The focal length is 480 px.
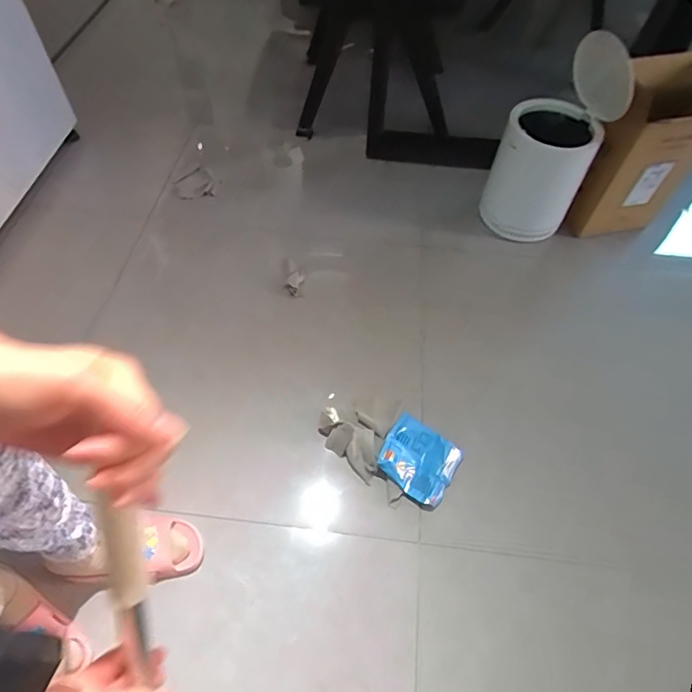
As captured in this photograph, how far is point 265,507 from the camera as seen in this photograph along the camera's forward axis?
3.077 ft

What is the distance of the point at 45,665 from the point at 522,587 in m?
0.816

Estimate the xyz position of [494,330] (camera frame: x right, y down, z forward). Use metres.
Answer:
(0.463, -0.049, 1.491)

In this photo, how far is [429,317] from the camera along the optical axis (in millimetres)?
1580

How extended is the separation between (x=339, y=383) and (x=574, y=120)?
89.4 cm

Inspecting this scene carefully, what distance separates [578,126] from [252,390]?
3.439 feet

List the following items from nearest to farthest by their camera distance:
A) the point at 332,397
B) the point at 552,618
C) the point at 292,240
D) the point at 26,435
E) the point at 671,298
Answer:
1. the point at 26,435
2. the point at 552,618
3. the point at 332,397
4. the point at 671,298
5. the point at 292,240

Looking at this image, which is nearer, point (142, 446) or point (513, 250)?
point (142, 446)

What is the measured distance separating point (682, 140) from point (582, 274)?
40.0 centimetres

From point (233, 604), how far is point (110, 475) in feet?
2.310

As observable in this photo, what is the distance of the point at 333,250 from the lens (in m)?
1.674

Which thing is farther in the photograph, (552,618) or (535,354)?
(535,354)

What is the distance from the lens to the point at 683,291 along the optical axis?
4.270 ft

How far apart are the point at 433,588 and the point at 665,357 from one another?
0.982 meters

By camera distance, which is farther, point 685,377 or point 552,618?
point 685,377

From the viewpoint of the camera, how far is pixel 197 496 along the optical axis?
0.932m

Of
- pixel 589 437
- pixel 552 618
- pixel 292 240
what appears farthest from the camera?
pixel 292 240

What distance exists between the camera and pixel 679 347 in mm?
1329

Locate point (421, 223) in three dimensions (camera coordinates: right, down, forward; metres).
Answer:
(0.229, -0.372, 1.458)

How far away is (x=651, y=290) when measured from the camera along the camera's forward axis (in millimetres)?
1361

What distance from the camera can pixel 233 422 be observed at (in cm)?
104.3

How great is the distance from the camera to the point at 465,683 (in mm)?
786

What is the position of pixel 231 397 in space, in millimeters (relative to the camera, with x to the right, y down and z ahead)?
(-261, 117, 1087)
